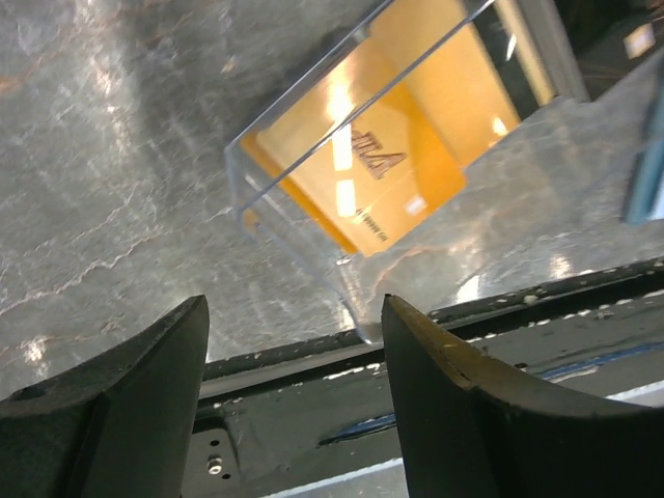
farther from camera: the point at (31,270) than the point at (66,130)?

yes

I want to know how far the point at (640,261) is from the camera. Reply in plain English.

The depth is 32.4 cm.

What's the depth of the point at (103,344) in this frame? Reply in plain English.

Maybe 23.2 cm.

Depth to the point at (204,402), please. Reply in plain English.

Close to 27.7 cm.

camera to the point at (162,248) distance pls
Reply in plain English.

21.2 cm or so.

